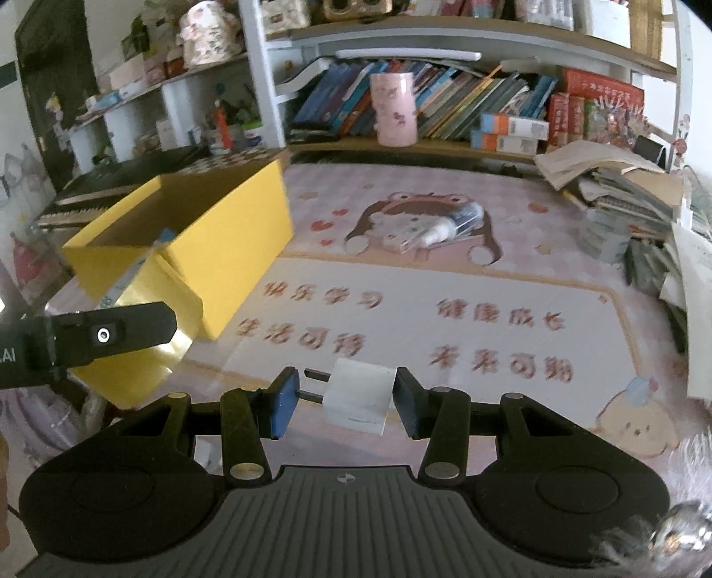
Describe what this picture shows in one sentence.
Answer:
A black gripper holds a small white object with two prongs above a desk with a patterned cover, with an open box on the left and shelves of books behind.
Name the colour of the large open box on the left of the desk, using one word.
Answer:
Yellow
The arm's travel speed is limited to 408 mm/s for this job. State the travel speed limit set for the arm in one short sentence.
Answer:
The arm's travel speed limit is 408 mm/s.
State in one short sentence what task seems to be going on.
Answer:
The gripper is holding a white plug adapter over the desk, perhaps to move it into the open box.
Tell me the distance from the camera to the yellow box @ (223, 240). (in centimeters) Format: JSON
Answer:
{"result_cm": 32.3}
